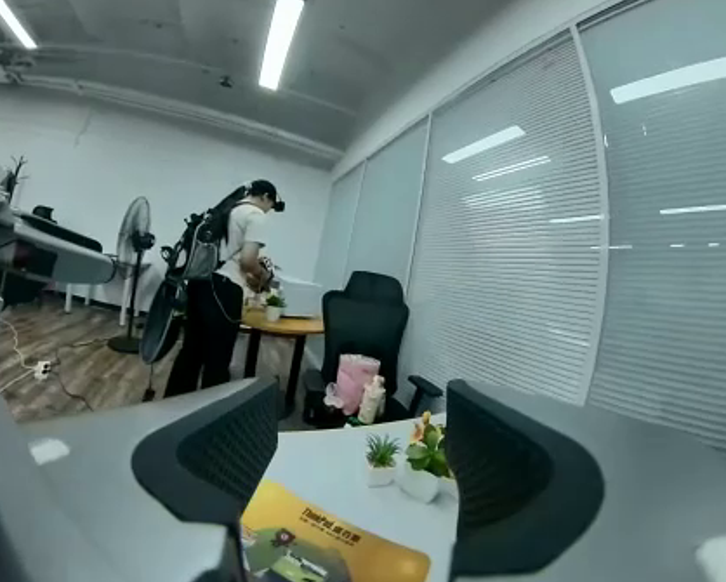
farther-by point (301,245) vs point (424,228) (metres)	1.87
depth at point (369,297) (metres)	1.46
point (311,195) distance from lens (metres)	3.44
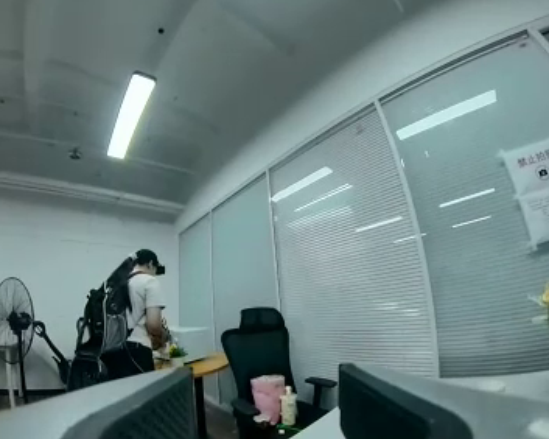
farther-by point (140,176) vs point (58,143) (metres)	1.27
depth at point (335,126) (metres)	1.67
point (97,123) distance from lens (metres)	2.66
